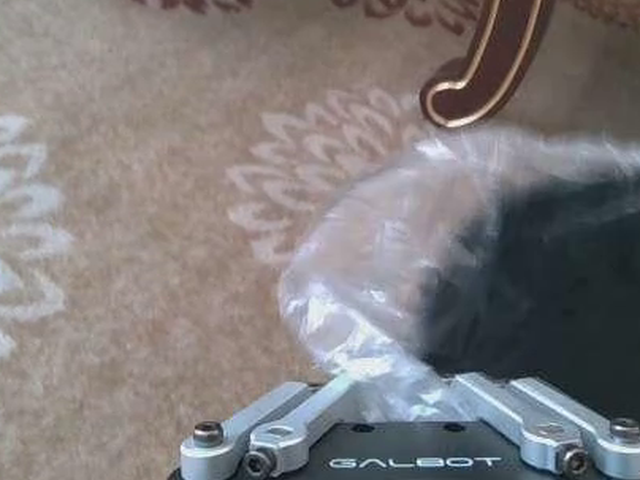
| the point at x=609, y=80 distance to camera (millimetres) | 938 |
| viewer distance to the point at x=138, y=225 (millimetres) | 513 |
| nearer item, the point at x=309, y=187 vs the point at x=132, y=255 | point at x=132, y=255 |
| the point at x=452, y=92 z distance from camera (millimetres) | 691 |
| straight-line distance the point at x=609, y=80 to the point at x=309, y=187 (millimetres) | 609 |
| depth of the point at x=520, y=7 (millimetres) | 604 |
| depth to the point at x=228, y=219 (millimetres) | 542 |
